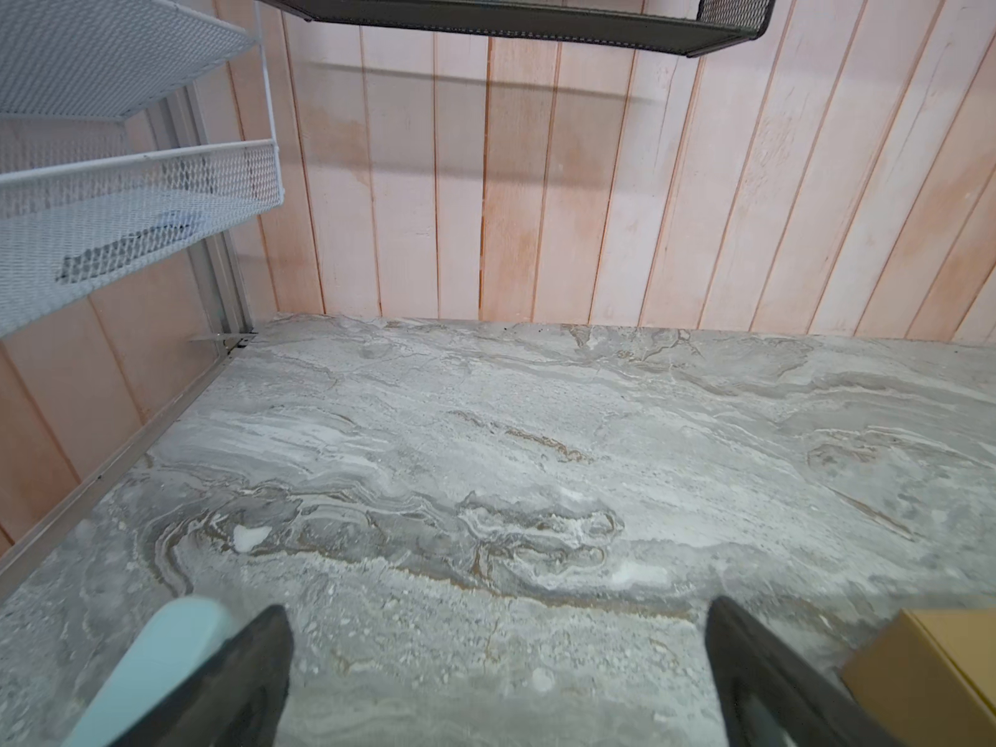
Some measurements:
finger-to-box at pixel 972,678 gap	19.0 cm.
